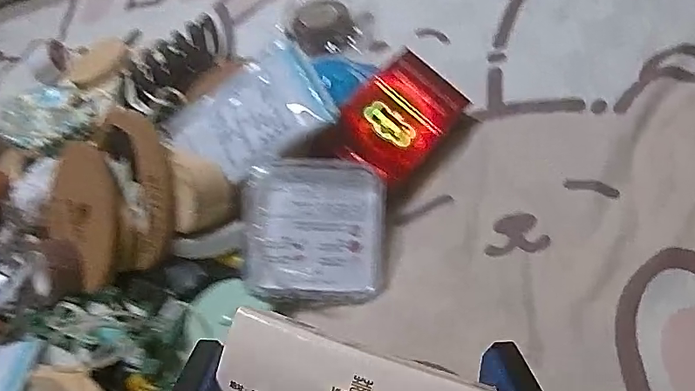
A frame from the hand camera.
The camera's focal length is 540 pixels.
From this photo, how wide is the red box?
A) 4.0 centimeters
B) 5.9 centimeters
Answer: B)
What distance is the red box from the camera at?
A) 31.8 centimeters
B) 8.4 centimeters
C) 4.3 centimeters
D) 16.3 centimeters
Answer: A)
